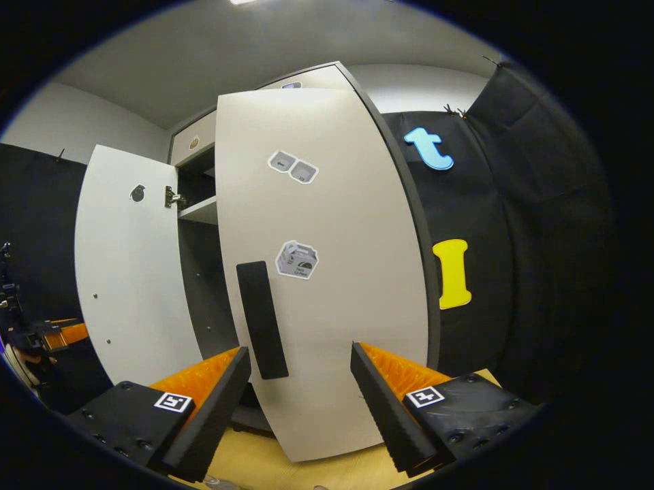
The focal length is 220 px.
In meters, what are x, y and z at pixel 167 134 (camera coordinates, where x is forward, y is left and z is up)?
(1.393, 1.473, 1.256)

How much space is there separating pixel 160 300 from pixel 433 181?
1.073 meters

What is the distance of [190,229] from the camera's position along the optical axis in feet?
1.511

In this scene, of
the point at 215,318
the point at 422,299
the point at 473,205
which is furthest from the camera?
the point at 473,205

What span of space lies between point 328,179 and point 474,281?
0.809 m

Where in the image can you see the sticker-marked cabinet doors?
(326, 272)

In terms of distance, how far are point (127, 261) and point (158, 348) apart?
207mm

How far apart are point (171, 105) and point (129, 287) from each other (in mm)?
1937

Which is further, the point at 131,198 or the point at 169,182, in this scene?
the point at 169,182

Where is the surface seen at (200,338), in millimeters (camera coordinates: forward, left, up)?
(396, 285, -250)

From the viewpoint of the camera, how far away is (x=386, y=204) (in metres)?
0.276

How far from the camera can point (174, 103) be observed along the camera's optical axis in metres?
1.095

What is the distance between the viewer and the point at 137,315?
0.266 m

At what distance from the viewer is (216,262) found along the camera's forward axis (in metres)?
0.524

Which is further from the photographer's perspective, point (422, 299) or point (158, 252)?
point (158, 252)

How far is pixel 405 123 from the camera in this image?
0.946 meters

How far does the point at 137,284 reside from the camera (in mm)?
286

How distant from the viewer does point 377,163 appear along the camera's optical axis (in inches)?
11.17
